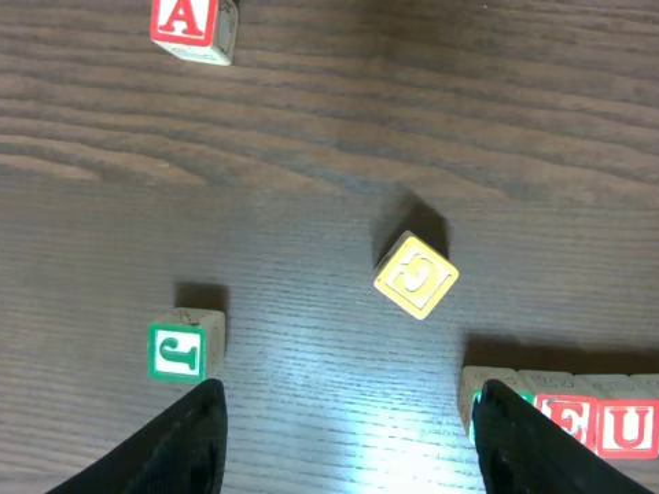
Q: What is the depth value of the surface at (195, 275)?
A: 25.3 centimetres
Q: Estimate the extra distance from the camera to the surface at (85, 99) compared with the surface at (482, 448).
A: 16.3 centimetres
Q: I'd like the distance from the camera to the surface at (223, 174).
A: 24.4 centimetres
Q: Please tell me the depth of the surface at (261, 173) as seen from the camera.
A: 24.2 centimetres
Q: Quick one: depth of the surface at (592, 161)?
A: 22.3 centimetres
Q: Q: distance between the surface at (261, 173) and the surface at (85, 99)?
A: 10.5 centimetres
